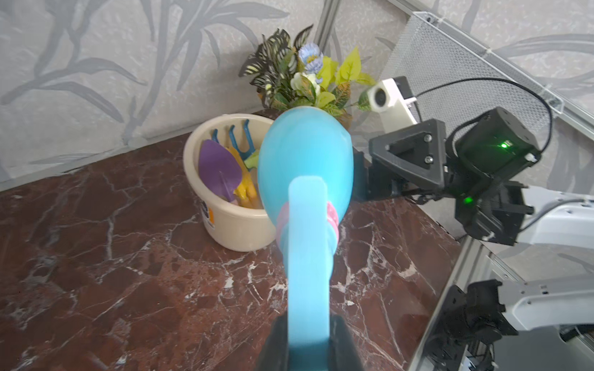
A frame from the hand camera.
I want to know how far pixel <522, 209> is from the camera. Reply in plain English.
The distance between the lens and pixel <522, 209> is 29.5cm.
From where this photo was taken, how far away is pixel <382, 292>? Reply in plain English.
Pixel <382, 292> sits 53.2cm from the camera.
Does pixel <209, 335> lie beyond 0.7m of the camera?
No.
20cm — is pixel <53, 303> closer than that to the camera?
No.
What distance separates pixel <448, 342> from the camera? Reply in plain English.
The estimated depth of pixel <448, 342> from the camera is 48.3cm.
